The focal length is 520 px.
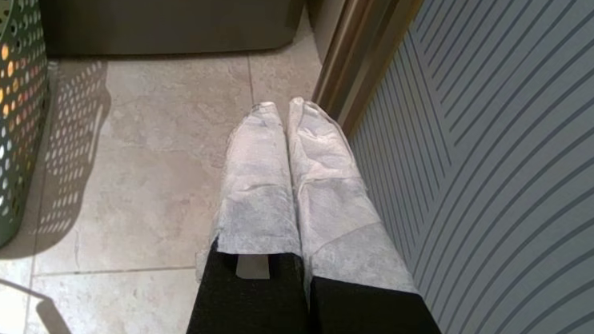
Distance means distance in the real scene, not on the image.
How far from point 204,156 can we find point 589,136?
64.0 centimetres

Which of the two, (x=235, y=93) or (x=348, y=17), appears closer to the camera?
(x=348, y=17)

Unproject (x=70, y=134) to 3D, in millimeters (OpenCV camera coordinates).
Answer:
(-362, -52, 786)

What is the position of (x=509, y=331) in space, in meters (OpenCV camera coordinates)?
(0.116, 0.091, 0.304)

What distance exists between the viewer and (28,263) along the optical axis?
679 millimetres

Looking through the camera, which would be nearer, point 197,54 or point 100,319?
point 100,319

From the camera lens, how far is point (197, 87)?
0.880 metres

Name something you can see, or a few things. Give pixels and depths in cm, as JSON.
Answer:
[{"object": "striped panel", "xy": [568, 128], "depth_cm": 25.2}]

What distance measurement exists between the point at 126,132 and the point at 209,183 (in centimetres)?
16.3

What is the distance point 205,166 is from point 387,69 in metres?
0.431

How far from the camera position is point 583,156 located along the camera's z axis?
244 millimetres

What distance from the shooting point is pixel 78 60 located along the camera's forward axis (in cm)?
85.6

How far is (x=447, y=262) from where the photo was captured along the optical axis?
1.189 feet

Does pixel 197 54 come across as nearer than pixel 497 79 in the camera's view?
No

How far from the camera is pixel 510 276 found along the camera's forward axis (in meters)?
0.300

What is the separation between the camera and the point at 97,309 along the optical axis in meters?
0.665

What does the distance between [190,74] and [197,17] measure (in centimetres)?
11.5

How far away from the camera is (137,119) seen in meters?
0.825
